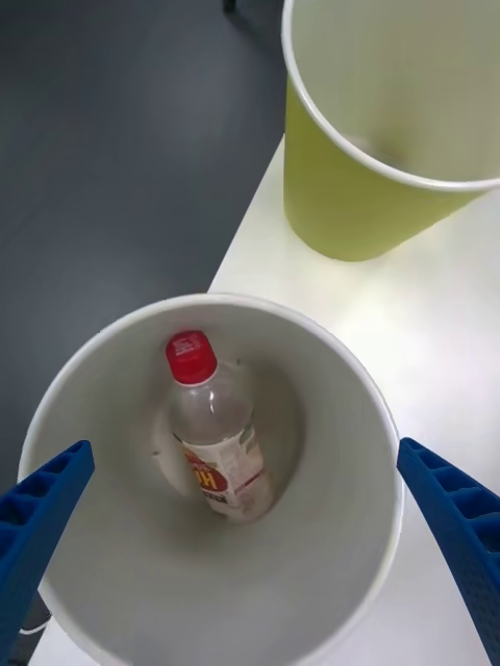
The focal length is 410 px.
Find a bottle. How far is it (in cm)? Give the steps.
Position in the image: (213, 412)
Edge pixels: (174, 435), (251, 418)
Apparent span = √((251 − 174)² + (435 − 418)²) = 79 px
True span ≈ 5.9 cm
Depth = focal length × true span ÷ apparent span = 410 × 5.9 ÷ 79 = 30.6 cm
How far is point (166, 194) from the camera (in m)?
1.267
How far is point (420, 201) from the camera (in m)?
0.268
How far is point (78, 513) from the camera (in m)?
0.258
